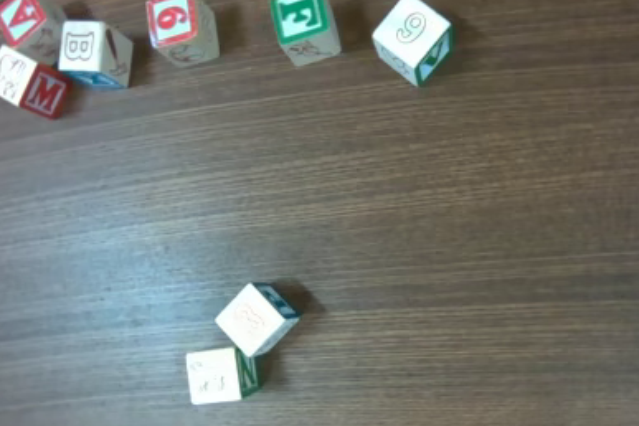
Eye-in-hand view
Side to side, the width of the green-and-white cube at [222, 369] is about 3.7 centimetres.
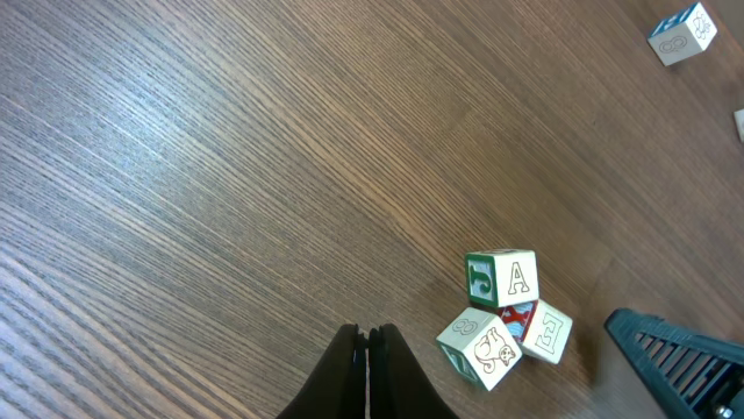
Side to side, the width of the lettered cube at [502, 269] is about 4.1 centimetres.
